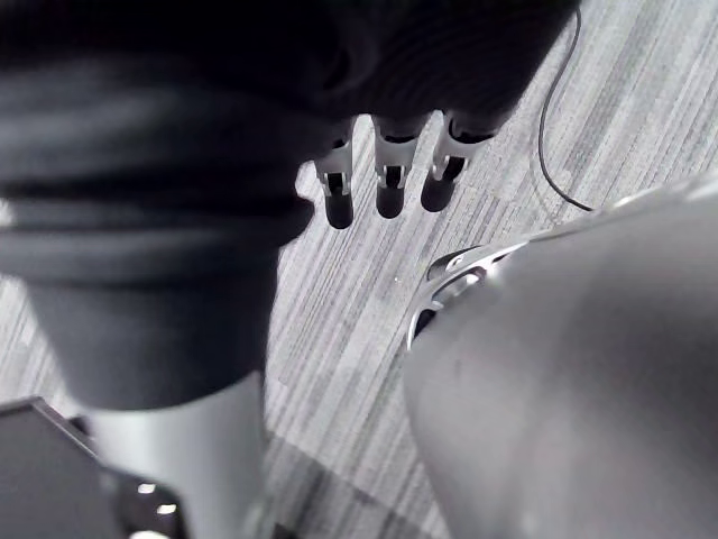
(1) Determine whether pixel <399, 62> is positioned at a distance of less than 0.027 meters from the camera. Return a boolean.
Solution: false
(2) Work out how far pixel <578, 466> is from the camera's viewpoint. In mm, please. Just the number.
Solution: 104
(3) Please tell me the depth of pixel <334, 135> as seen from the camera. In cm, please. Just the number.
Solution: 6.3
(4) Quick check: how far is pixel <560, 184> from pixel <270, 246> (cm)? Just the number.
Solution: 80.5
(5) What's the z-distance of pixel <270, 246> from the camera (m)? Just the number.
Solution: 0.074
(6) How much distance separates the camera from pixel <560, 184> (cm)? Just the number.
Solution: 70.8
